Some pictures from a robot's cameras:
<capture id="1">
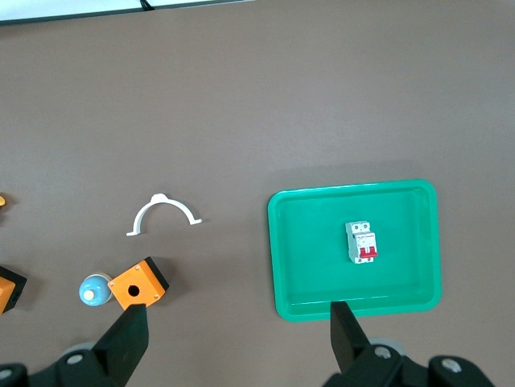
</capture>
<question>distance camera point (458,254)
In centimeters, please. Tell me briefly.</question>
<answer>The camera is 63.7 cm from point (458,254).</answer>
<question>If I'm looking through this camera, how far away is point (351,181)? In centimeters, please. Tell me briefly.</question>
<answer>About 63.1 cm from the camera.</answer>
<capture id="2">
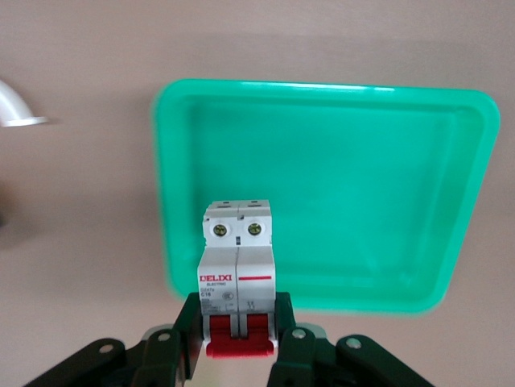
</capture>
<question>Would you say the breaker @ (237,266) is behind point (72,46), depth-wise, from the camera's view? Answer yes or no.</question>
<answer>No.</answer>
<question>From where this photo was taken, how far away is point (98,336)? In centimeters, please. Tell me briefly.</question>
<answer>Its depth is about 45.5 cm.</answer>
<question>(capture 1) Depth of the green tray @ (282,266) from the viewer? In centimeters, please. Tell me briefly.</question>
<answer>It's roughly 63.0 cm from the lens.</answer>
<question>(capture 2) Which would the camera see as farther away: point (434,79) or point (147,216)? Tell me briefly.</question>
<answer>Farther: point (147,216)</answer>
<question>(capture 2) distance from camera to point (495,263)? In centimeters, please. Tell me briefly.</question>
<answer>Approximately 38.4 cm.</answer>
